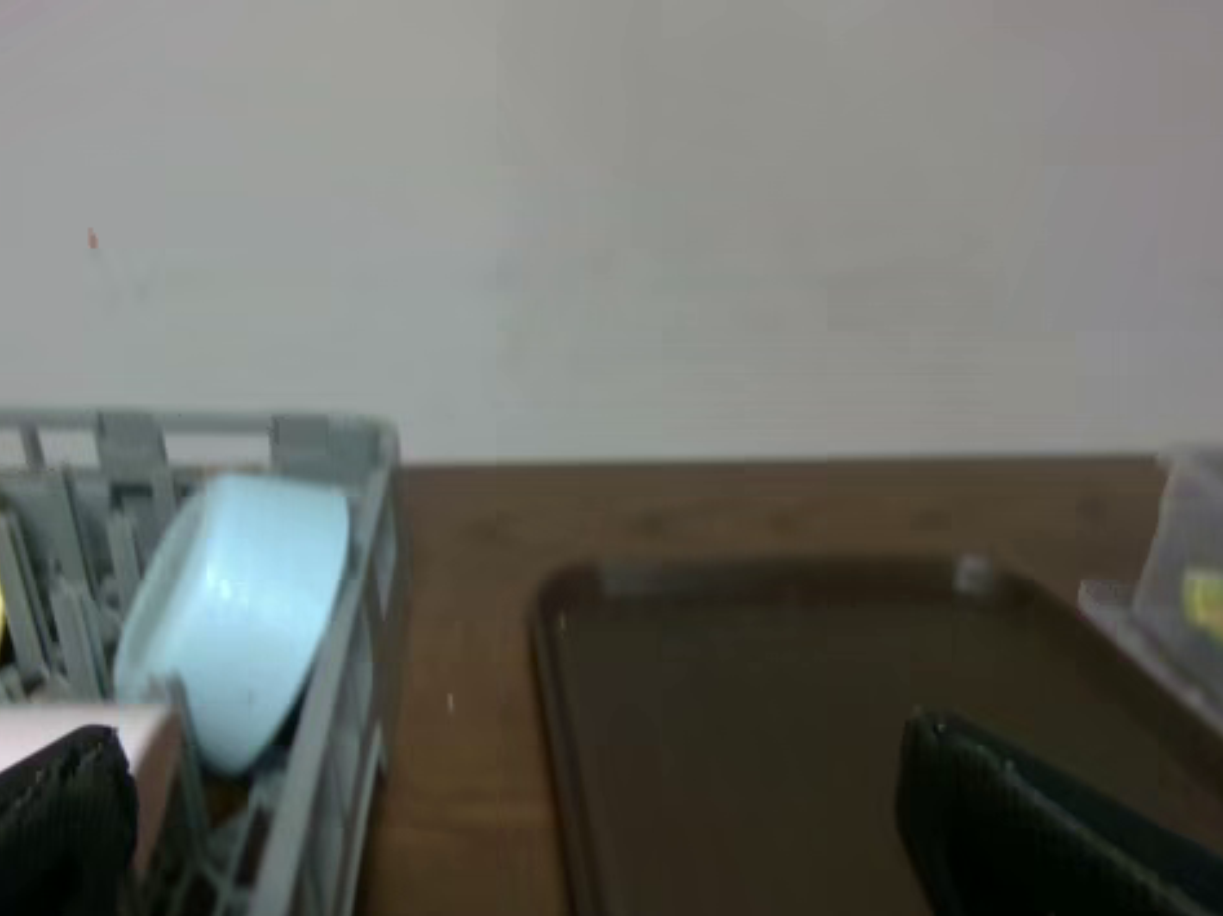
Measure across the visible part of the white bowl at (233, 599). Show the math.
True span ≈ 9.1 cm
Opposite edges: (190, 704), (293, 481)
Apparent span = sqrt((293 - 190)^2 + (704 - 481)^2) = 246 px
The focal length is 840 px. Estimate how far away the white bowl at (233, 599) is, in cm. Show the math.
Distance = focal length * true span / apparent span = 840 * 9.1 / 246 = 31.1 cm
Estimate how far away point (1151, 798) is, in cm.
35.3
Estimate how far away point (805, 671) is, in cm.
42.5
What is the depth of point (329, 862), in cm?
24.5
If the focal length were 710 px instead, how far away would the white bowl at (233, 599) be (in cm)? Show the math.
Distance = focal length * true span / apparent span = 710 * 9.1 / 246 = 26.3 cm
